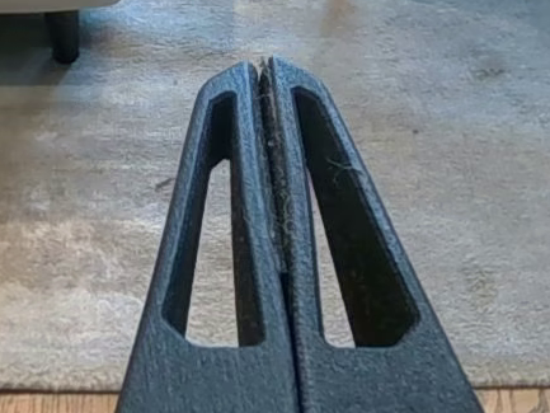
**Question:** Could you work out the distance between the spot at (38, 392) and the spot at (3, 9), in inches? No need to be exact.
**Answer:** 16 in or so.

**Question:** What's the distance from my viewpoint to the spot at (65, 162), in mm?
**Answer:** I'd say 942 mm.

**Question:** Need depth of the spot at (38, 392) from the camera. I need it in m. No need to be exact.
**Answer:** That's 0.79 m.

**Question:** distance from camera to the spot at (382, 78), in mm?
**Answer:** It's about 1051 mm away.

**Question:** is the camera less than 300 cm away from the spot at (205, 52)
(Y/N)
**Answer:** Y

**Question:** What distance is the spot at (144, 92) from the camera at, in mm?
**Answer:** Approximately 1015 mm.

